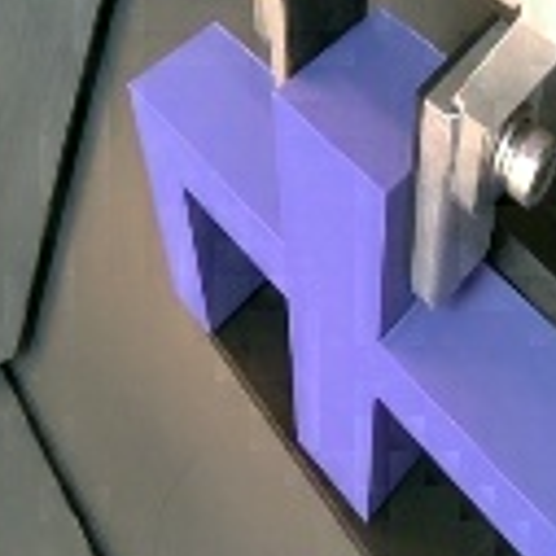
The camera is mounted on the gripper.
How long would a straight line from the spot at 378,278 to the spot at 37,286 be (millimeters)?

301 mm

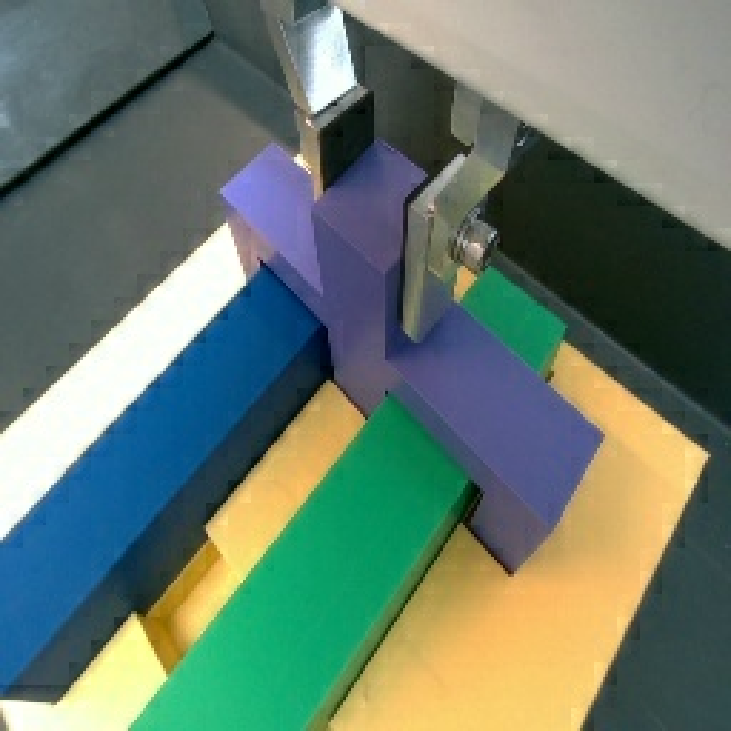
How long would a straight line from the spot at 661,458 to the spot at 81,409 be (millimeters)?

248 mm

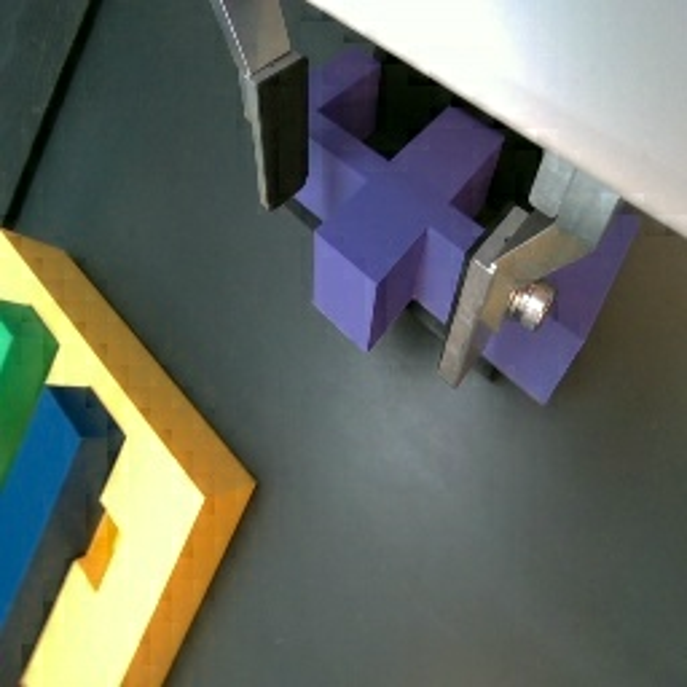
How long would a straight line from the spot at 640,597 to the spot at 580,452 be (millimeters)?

53 mm

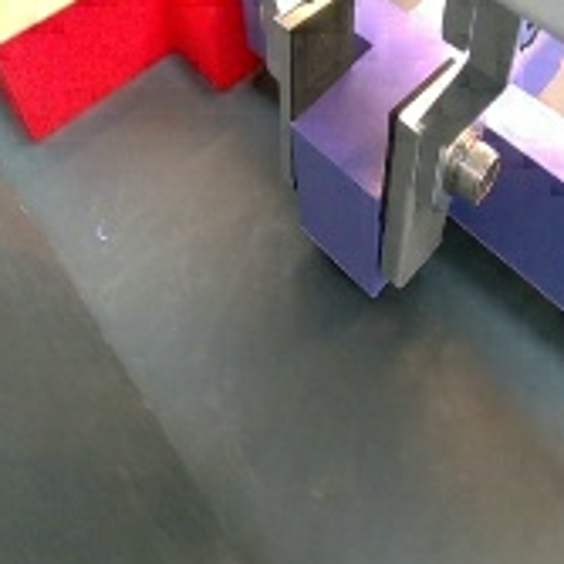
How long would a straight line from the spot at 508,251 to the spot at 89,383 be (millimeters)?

115 mm

